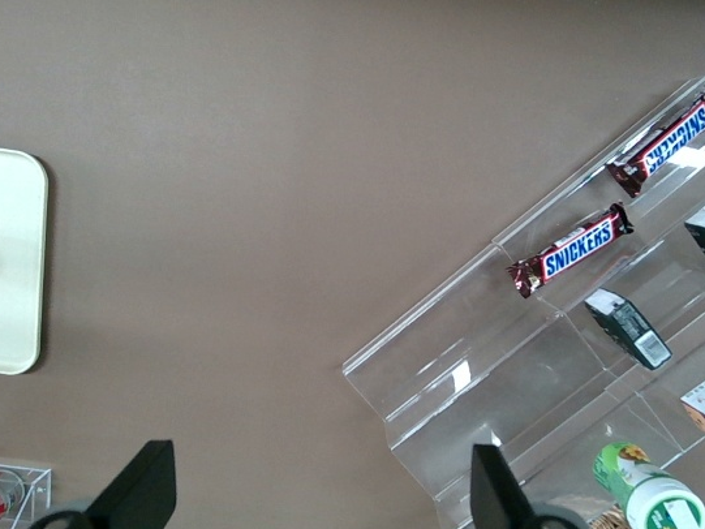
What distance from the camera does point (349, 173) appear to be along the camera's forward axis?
0.59 meters

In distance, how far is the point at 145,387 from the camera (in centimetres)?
63.2

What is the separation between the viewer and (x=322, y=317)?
61.4 cm

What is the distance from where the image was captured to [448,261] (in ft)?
1.97

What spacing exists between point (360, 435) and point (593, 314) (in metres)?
0.30

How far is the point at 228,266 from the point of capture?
611 mm

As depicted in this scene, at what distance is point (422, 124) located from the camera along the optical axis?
1.910 feet

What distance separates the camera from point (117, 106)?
0.59 m

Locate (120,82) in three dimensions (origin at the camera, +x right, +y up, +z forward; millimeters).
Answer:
(-258, 203, 588)

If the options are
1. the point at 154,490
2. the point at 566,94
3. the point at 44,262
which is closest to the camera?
the point at 154,490

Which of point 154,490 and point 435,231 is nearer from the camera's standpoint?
point 154,490

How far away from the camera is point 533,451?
1.992 feet

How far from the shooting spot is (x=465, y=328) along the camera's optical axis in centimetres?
60.1

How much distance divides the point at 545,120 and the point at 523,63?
0.222ft

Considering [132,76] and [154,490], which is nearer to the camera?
[154,490]

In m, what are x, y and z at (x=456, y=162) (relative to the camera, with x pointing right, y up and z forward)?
(0.119, 0.117, 0.588)

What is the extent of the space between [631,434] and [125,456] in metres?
0.60

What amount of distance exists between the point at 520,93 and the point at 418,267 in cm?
22.7

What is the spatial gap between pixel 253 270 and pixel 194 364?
0.444 feet

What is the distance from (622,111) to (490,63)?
15.8 cm

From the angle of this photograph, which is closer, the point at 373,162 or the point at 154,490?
the point at 154,490

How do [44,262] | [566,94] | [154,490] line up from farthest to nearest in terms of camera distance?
[44,262], [566,94], [154,490]

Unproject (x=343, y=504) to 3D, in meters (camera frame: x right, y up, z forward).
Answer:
(-0.011, -0.298, 0.642)
